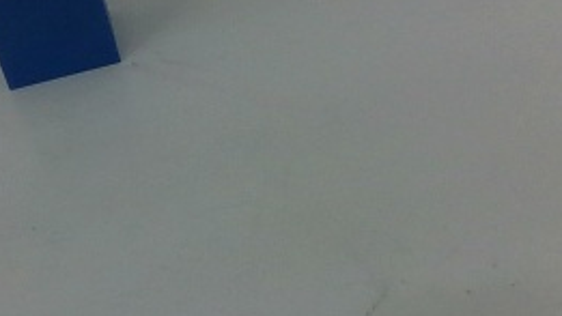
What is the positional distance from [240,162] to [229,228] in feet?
0.123

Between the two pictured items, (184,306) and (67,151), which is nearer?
(184,306)

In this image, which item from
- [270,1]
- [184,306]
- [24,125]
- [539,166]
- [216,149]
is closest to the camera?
[184,306]

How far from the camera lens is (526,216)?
0.321m

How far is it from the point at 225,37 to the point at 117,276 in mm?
153

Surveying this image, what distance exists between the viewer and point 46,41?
0.418 m

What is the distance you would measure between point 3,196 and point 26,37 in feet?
0.271

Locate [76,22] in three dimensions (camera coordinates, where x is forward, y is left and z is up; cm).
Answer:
(41.6, 8.8, 5.8)

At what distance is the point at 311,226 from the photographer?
1.084 ft

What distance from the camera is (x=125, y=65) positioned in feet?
1.418

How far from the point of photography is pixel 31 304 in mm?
316

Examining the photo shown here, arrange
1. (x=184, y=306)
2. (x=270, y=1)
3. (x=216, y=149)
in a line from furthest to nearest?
(x=270, y=1), (x=216, y=149), (x=184, y=306)

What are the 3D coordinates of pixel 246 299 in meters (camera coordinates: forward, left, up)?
(0.307, 0.011, -0.045)

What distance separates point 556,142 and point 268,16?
0.155 m

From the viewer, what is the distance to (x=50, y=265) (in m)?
0.331

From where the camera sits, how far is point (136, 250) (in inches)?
13.07

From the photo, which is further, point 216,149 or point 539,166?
point 216,149

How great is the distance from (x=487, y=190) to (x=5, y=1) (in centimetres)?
21.1

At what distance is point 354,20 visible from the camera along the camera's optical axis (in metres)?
0.436

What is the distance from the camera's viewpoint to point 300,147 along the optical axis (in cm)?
36.7

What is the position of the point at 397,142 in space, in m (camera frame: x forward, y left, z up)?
(0.362, -0.042, 0.005)

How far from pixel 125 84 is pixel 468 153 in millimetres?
153

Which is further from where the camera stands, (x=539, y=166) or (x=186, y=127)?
(x=186, y=127)
